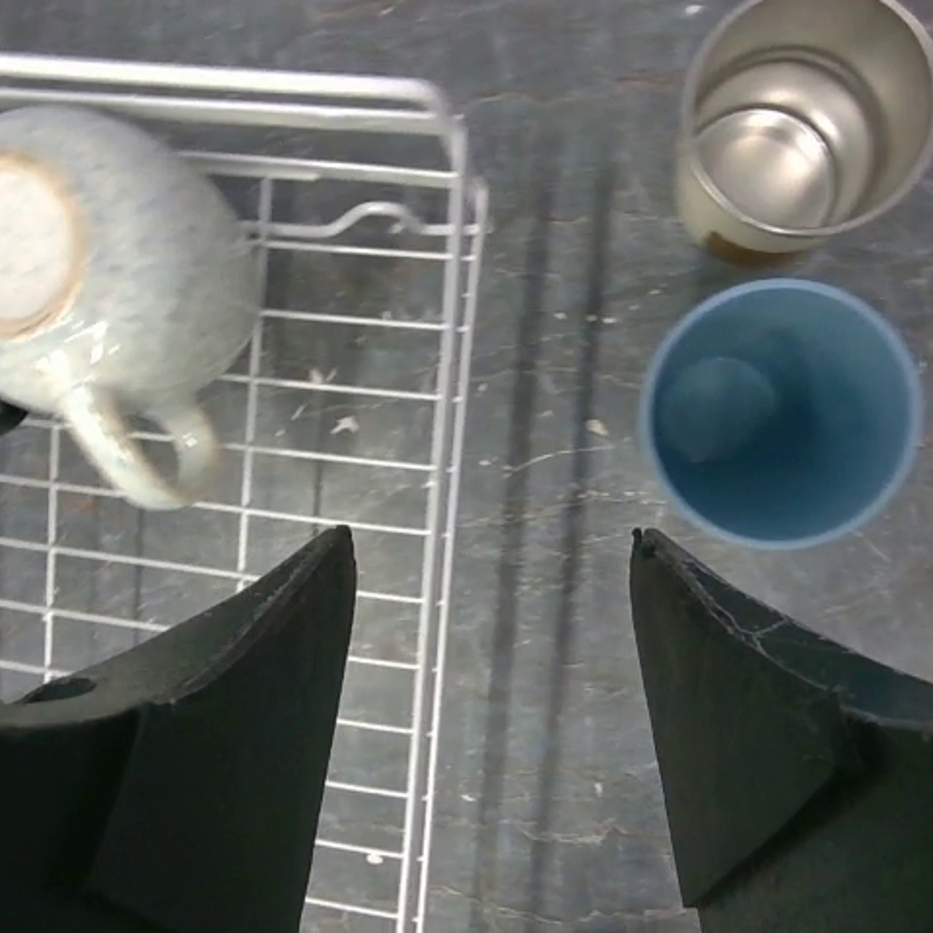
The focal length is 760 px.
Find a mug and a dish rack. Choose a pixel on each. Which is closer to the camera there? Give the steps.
Mug: pixel (82, 271), depth ≈ 21.1 cm
Dish rack: pixel (22, 574), depth ≈ 36.5 cm
Comparison: 21.1 < 36.5
Closer: mug
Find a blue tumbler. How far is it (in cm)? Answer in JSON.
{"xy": [782, 397], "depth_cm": 31.0}
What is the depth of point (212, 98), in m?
0.233
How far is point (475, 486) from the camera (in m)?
0.336
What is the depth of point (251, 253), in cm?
27.2
